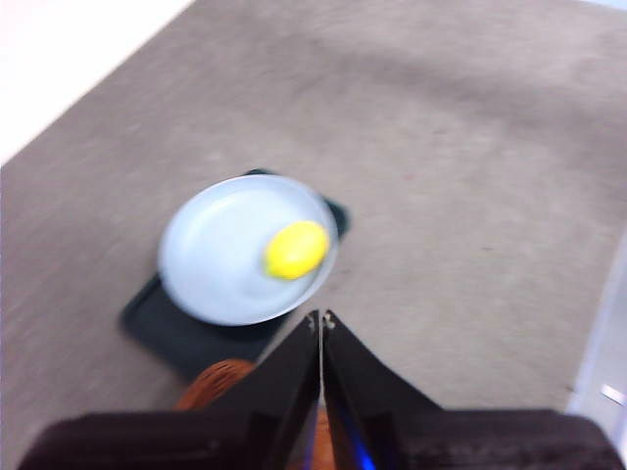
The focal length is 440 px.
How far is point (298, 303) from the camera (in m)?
0.480
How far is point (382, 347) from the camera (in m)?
0.469
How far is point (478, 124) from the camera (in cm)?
61.5
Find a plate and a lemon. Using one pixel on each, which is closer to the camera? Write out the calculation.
Plate: pixel (215, 251), depth ≈ 54.7 cm
Lemon: pixel (295, 249), depth ≈ 48.3 cm
Depths: 48.3 < 54.7
Closer: lemon
